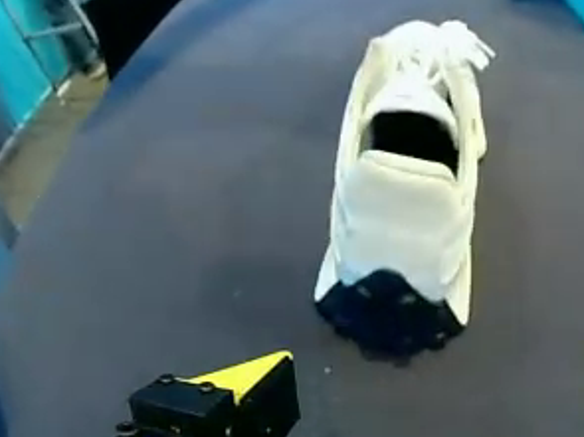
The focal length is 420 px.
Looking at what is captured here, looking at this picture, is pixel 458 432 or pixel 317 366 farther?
pixel 317 366

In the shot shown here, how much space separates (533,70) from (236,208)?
345 millimetres

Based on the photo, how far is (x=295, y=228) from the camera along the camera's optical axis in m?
0.30

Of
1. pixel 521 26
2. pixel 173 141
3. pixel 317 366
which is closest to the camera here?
pixel 317 366

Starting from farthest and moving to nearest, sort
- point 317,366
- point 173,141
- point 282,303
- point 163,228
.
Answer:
1. point 173,141
2. point 163,228
3. point 282,303
4. point 317,366

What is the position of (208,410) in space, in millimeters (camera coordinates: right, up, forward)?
(-21, -41, 85)

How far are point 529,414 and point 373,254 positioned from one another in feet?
0.43

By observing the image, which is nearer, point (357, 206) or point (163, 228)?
point (357, 206)

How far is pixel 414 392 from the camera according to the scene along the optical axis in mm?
210

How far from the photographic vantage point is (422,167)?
15.0 centimetres

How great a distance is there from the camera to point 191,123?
1.309ft

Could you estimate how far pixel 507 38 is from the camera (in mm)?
430

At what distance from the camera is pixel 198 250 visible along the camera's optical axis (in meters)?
0.30

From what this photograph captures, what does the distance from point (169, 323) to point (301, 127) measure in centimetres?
20.0

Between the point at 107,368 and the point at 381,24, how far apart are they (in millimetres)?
469

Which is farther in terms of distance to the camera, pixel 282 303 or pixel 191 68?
pixel 191 68

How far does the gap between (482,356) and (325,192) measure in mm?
162

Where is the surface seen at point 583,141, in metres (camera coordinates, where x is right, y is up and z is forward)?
(0.256, 0.072, 0.303)

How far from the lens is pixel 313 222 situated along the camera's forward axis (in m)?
0.30

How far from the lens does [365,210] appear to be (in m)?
0.17

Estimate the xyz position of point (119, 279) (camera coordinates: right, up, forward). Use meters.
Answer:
(-0.134, -0.044, 0.297)

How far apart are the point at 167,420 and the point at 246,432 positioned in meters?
0.02

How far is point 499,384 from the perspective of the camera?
0.656 ft
